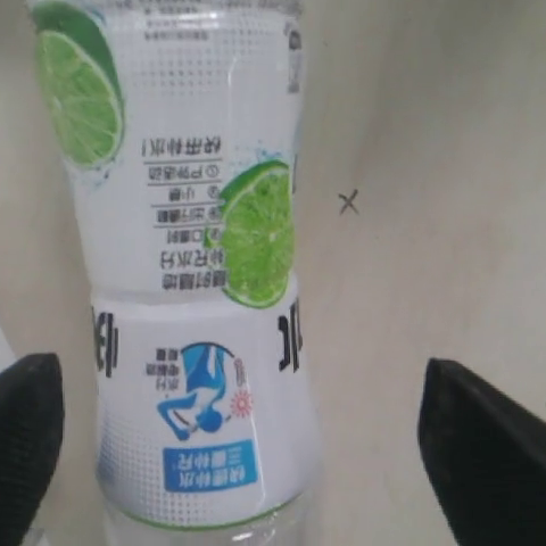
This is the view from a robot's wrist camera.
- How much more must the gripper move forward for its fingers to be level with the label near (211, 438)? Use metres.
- 0.013m in the pointing direction.
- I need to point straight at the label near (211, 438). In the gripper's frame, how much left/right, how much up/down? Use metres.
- It's 0.009m to the left and 0.021m down.
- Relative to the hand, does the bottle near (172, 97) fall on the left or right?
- Left, judging by the image.
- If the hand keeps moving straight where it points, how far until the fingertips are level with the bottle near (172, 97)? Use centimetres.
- Approximately 2.3cm.
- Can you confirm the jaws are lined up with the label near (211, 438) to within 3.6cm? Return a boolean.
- true
